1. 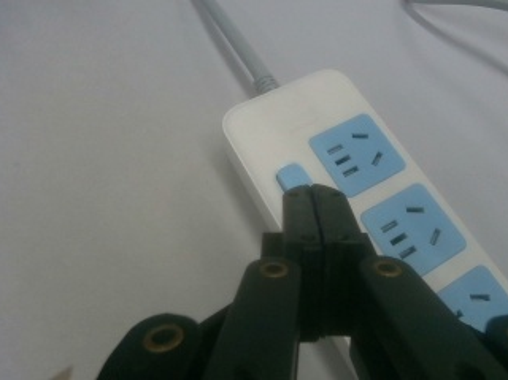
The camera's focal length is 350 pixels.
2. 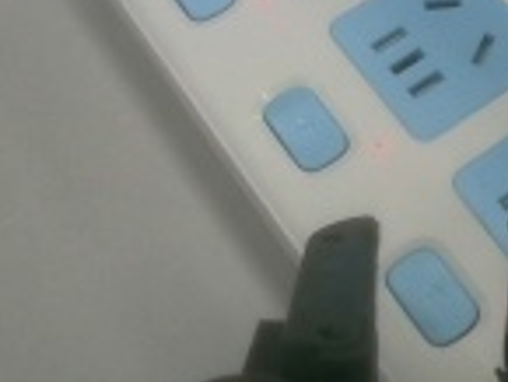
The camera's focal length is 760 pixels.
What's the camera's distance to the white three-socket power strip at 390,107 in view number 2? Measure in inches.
about 6.0 inches
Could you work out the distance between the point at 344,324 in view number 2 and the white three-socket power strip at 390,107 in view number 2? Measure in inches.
about 3.2 inches
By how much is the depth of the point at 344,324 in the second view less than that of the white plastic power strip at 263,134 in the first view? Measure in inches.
3.2 inches
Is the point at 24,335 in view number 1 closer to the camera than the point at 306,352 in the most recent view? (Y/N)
N
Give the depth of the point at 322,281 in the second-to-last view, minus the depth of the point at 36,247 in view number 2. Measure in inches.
-4.2 inches
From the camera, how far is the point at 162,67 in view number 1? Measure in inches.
about 8.4 inches
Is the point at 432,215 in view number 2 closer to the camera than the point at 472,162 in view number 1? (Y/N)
Y
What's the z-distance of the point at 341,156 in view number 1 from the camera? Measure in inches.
about 6.1 inches
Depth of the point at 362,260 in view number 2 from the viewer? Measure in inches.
about 3.6 inches
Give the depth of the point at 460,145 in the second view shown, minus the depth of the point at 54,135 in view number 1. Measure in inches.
-2.0 inches
